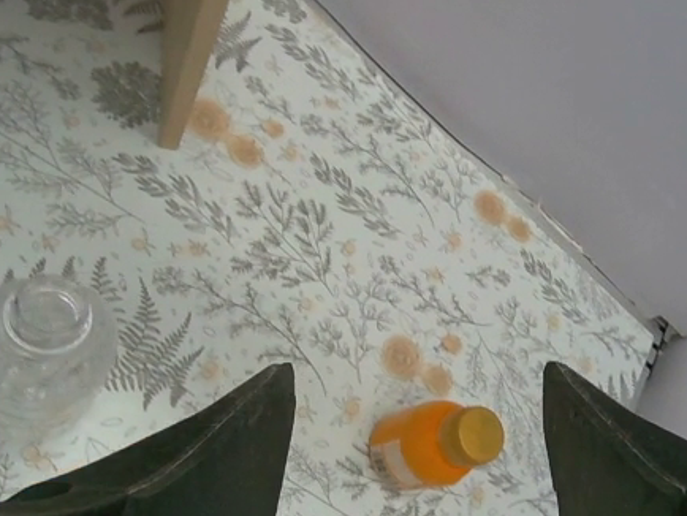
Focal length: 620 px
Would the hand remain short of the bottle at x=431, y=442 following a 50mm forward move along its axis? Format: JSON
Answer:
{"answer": true}
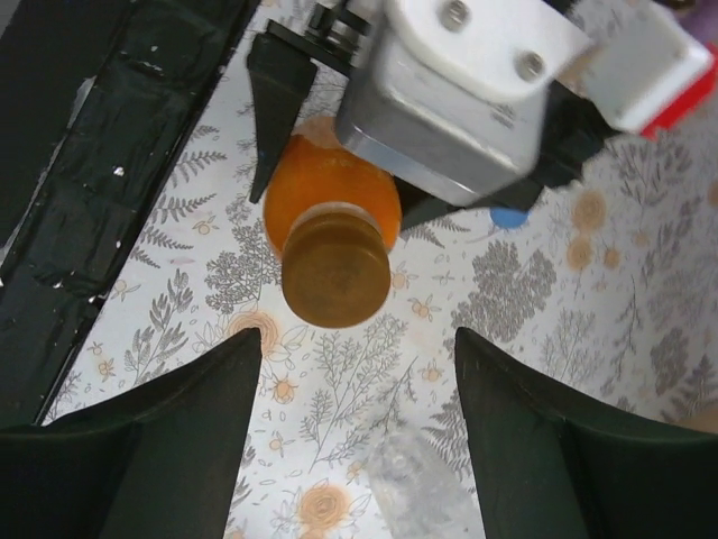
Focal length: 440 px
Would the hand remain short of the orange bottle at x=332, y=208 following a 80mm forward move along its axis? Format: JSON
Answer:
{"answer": false}
